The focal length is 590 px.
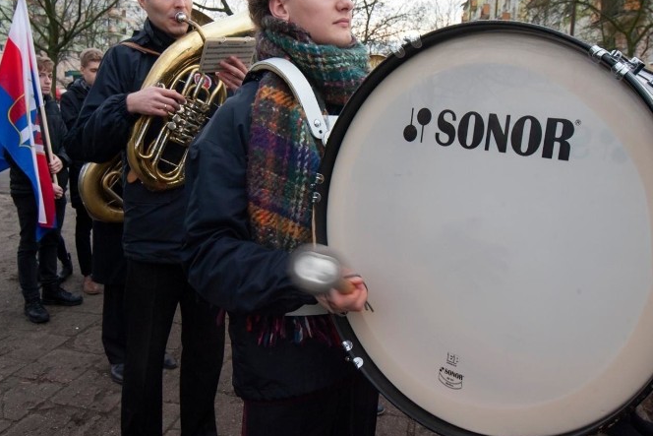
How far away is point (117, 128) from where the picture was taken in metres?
2.16

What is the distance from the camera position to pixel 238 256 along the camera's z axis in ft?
4.19

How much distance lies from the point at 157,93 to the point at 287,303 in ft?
3.91

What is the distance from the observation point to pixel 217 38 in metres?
2.30

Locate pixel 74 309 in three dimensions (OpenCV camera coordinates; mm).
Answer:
(-1838, 665, 4313)

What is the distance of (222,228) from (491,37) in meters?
0.69

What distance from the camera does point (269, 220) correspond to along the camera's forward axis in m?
1.36

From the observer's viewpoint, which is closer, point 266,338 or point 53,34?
point 266,338

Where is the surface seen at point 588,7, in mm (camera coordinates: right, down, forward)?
(4954, -3983, 11198)

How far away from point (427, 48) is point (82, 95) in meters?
3.54

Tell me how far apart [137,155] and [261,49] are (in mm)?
974

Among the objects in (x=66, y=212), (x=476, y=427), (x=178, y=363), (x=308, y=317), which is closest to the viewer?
(x=476, y=427)

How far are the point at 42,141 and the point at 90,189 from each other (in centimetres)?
85

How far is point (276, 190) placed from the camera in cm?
135

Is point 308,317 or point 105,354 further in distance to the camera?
point 105,354

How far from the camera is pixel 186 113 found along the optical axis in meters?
2.27

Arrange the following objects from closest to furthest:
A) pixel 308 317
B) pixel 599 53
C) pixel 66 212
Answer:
pixel 599 53
pixel 308 317
pixel 66 212

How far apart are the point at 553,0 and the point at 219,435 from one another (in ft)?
43.9

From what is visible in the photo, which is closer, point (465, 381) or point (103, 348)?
point (465, 381)

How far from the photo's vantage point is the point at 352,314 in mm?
1326

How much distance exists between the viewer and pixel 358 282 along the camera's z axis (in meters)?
1.20

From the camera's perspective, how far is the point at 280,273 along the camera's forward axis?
122 centimetres

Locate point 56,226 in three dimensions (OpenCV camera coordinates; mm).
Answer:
(-1961, 64, 4282)
